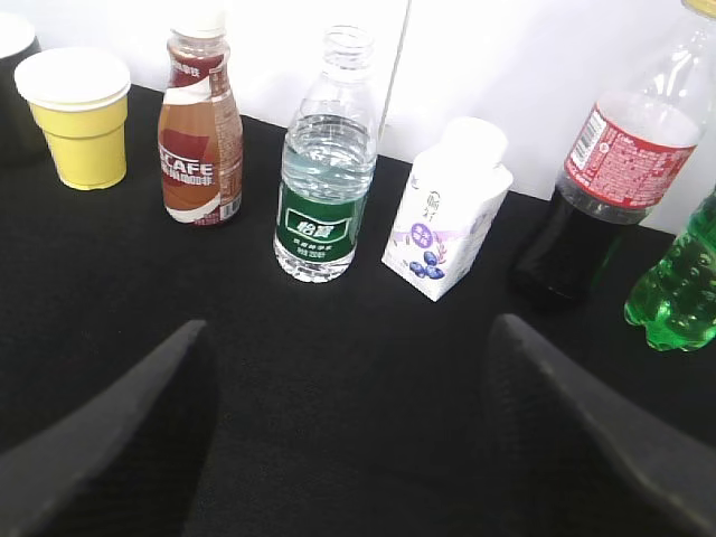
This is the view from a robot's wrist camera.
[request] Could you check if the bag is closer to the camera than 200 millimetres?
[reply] Not in view
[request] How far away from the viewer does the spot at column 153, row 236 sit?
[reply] 386 millimetres
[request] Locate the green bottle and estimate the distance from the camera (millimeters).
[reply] column 677, row 281, 370 millimetres
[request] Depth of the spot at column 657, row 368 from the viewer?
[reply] 380 millimetres
